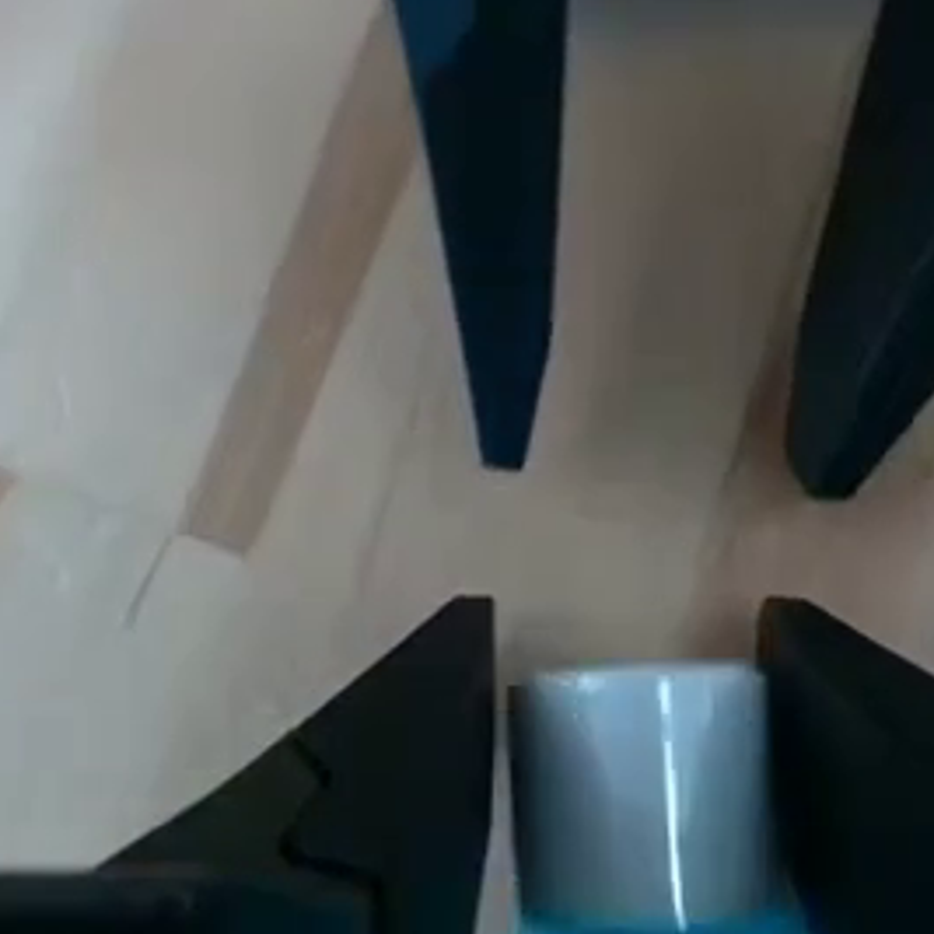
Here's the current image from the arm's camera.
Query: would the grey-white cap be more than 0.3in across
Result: Yep
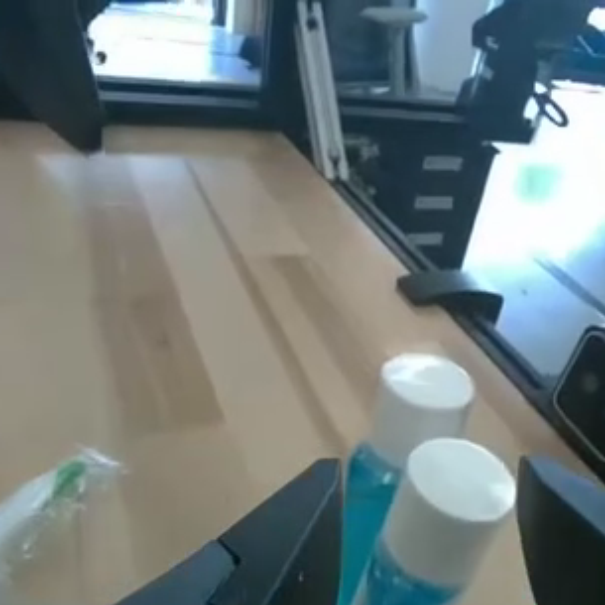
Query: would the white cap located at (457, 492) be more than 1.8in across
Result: Nope
